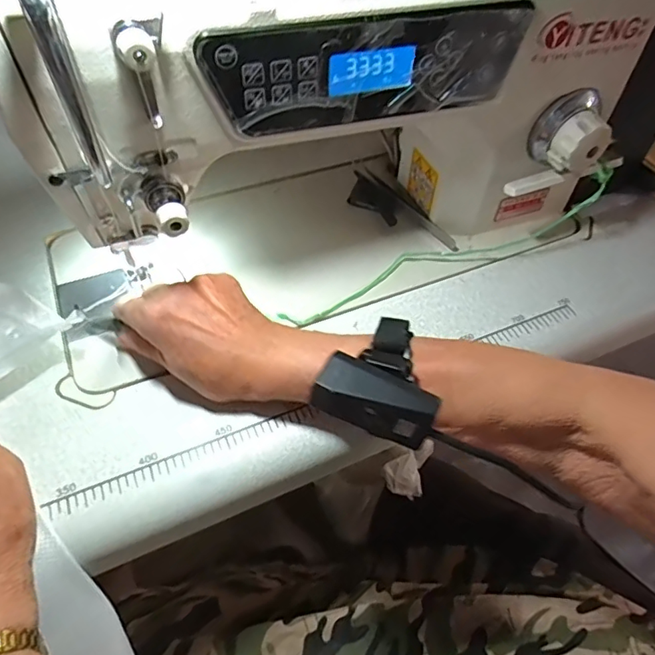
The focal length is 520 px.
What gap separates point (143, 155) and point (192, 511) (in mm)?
221

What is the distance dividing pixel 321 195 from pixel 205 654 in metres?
0.419

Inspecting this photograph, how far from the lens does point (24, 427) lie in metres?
0.356

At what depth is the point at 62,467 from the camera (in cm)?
34.1

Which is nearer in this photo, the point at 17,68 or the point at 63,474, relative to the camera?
the point at 17,68

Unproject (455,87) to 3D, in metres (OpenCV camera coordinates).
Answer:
(0.085, -0.157, 0.334)

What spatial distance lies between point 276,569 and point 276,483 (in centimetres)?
38.0

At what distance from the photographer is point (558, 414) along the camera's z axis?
0.927ft

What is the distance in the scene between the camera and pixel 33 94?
10.37 inches

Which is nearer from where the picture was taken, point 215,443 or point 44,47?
point 44,47

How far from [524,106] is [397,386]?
9.40 inches

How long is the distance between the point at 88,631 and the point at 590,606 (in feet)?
1.176

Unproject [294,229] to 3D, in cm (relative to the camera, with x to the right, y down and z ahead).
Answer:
(-3.0, -9.3, 49.1)

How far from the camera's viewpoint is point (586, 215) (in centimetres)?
48.1

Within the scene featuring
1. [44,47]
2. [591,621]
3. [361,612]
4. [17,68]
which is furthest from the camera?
[361,612]

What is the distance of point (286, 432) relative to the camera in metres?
0.359

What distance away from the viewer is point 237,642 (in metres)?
0.447

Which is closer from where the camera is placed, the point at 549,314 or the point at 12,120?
the point at 12,120

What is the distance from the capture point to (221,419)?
363 mm

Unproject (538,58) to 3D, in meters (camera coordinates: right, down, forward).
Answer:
(0.145, -0.184, 0.344)

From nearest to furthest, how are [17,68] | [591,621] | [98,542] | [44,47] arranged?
[44,47]
[17,68]
[98,542]
[591,621]

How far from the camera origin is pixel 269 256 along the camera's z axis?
0.480m

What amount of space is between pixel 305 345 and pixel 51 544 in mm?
190
